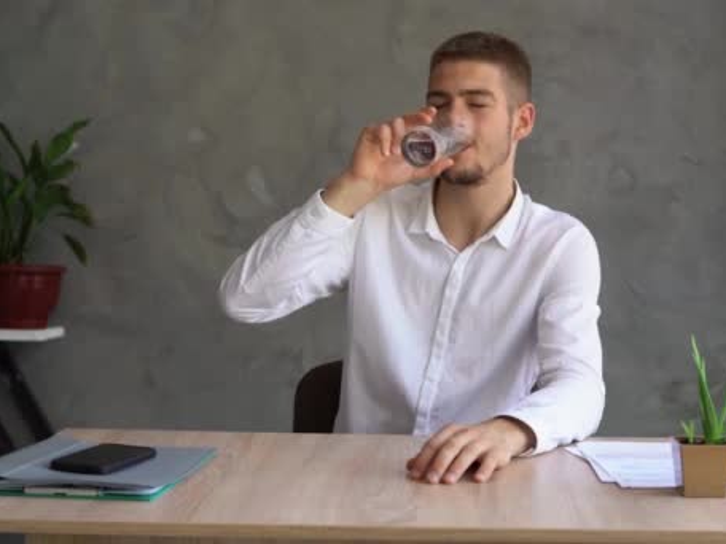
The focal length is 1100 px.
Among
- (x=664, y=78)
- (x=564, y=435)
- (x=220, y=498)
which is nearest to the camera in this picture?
(x=220, y=498)

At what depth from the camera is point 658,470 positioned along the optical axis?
5.13 feet

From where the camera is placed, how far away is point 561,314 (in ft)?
6.73

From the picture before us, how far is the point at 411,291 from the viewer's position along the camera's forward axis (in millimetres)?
2226

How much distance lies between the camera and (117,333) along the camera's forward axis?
3.44m

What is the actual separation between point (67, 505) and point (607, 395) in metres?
2.19

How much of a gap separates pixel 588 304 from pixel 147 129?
5.82ft

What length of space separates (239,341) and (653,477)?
2050 mm

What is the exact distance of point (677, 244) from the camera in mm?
3227

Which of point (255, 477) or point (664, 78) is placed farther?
point (664, 78)

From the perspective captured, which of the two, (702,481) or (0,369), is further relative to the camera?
(0,369)

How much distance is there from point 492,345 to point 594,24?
1.45 metres

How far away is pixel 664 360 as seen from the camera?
326 cm

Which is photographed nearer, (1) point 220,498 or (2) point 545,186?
(1) point 220,498

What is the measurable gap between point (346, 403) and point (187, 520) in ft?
3.19

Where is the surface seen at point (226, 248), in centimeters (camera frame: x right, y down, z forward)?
(-42, -7, 337)

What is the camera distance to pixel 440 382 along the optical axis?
7.04 ft

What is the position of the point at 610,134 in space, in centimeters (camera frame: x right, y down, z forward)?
(73, -41, 323)

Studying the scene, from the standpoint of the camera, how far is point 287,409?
3.39m

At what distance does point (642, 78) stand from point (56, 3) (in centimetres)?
179

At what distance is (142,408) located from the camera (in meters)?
3.44

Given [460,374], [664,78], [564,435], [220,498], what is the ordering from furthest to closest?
[664,78], [460,374], [564,435], [220,498]

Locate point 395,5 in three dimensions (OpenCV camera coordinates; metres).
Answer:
(0.10, -0.80, 3.28)
